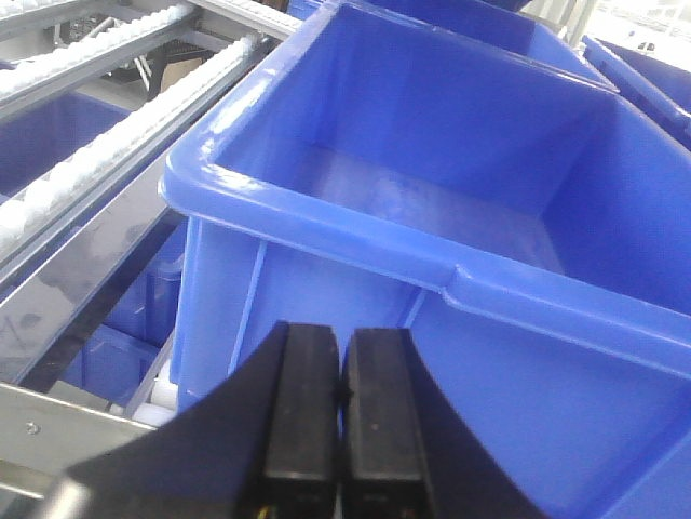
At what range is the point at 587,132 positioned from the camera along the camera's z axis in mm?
615

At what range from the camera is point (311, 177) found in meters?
0.590

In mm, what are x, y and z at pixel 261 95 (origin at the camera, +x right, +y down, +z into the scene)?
(-37, -73, 281)

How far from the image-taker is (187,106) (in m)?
0.691

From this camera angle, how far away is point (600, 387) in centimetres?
23.3

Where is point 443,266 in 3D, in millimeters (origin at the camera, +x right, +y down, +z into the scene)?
(42, 12, 199)

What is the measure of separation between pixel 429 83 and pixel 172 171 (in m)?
0.473

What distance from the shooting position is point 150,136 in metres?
0.599

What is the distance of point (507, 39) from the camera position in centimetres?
94.8

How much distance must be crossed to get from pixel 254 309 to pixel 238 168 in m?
0.071

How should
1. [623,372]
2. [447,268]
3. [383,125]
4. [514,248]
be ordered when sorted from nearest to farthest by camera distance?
[447,268], [623,372], [514,248], [383,125]

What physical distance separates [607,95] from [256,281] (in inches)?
21.02

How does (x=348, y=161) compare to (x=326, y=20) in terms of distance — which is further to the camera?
(x=348, y=161)

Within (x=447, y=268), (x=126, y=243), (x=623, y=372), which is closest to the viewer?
(x=447, y=268)

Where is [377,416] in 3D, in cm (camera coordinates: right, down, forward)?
(0.7, 2.9, 8.5)

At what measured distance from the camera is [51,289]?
13.21 inches

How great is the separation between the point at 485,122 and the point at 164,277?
0.477m

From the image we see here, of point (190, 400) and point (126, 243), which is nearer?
point (190, 400)

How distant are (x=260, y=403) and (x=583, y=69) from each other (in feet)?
2.474

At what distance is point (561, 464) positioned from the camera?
0.890ft

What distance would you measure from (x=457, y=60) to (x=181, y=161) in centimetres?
47.1

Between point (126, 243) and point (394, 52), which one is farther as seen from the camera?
point (394, 52)

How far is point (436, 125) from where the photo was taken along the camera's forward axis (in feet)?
2.082
